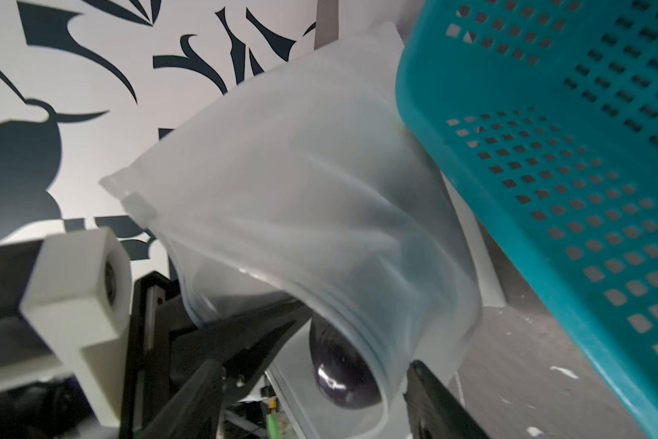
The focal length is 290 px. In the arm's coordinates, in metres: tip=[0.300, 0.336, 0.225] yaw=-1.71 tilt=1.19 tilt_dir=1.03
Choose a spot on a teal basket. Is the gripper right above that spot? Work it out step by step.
Teal basket: pixel (571, 78)
Where the gripper would land: (632, 287)
Gap right in the image ≈ -0.036 m
Gap up in the image ≈ 0.126 m
Image right, in the arm's axes = (cos(yaw), sin(yaw)) = (cos(-1.71), sin(-1.71)) = (-0.139, -0.990)
Image up, in the arm's axes = (-sin(yaw), cos(yaw)) = (0.990, -0.139)
Move = gap right × image right + gap up × image up = -0.036 × (-0.139, -0.990) + 0.126 × (0.990, -0.139) = (0.130, 0.018) m
Target = tip + move = (0.300, 0.336) + (0.130, 0.018) = (0.430, 0.354) m
Length of the move = √(0.130² + 0.018²) = 0.131 m
Lined up (within 0.02 m)? 0.131 ≥ 0.02, so no
